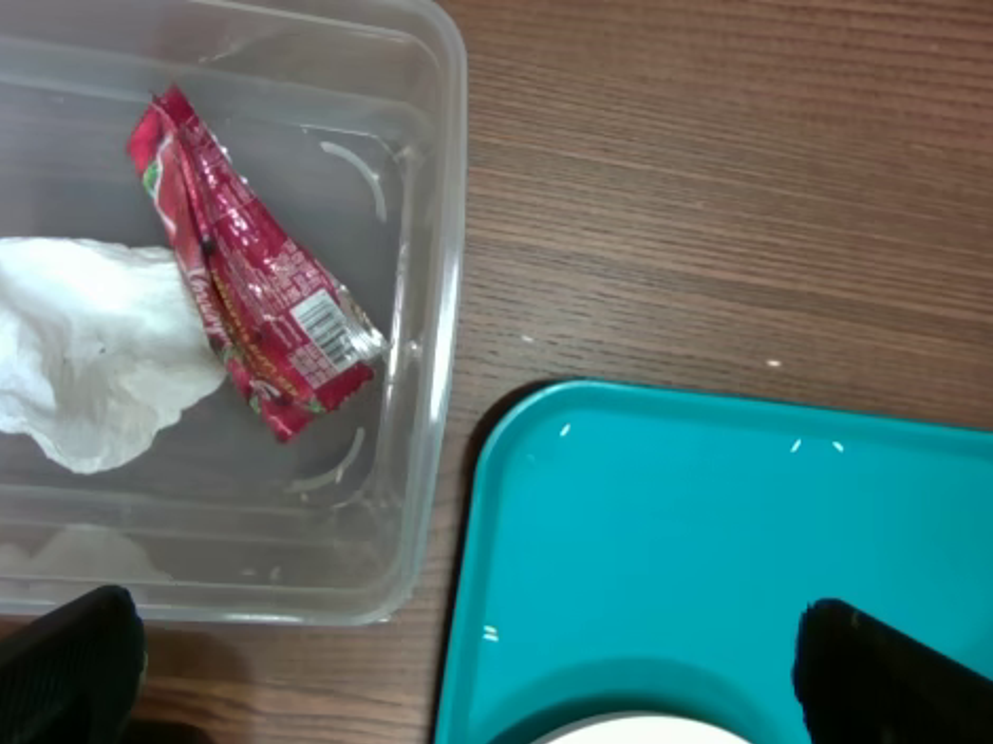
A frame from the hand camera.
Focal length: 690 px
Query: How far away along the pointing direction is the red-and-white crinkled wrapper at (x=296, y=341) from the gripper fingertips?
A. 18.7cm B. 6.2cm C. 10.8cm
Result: A. 18.7cm
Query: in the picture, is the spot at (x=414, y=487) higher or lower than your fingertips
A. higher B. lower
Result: A. higher
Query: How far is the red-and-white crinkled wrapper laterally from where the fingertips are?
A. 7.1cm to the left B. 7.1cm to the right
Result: A. 7.1cm to the left
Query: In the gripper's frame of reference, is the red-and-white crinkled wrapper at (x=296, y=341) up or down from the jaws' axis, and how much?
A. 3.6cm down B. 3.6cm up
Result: A. 3.6cm down
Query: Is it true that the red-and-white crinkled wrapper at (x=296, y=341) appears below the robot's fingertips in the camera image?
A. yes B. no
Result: B. no
